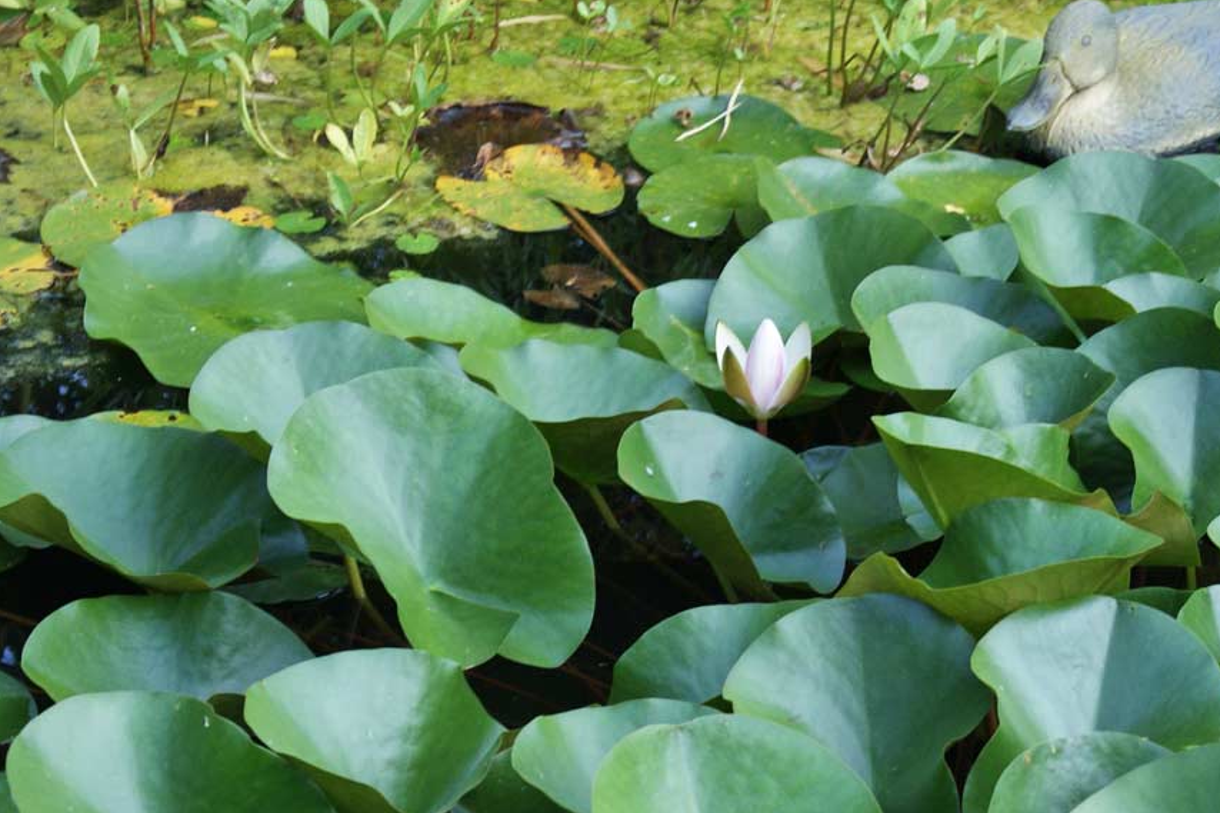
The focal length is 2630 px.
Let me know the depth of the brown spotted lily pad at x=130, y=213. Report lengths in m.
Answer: Roughly 2.784 meters
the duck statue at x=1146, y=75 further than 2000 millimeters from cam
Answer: Yes
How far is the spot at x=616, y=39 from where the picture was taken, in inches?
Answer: Roughly 127.0 inches
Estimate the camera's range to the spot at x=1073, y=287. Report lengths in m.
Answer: Roughly 2.400 meters
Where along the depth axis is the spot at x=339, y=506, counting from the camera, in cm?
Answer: Roughly 212.1 centimeters
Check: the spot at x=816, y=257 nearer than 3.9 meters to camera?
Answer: Yes
